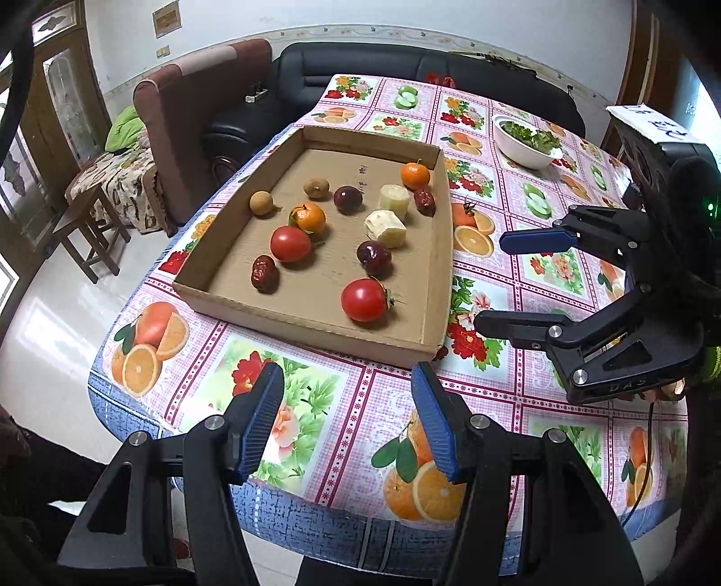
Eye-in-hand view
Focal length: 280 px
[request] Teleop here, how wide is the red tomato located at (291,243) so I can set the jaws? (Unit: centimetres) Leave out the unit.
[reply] 3.5
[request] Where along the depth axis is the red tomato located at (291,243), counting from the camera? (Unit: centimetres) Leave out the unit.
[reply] 22.5
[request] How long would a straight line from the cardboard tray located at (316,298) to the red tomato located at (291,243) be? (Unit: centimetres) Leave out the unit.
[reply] 5.0
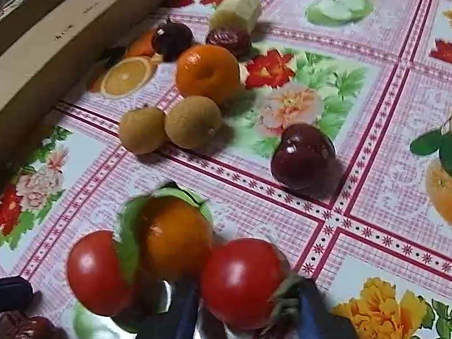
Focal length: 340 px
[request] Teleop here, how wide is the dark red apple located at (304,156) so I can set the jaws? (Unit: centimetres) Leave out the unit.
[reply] 2.4
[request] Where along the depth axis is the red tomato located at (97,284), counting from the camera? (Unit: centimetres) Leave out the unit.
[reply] 11.8
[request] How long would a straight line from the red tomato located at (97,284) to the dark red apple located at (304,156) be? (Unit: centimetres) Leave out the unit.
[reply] 9.7
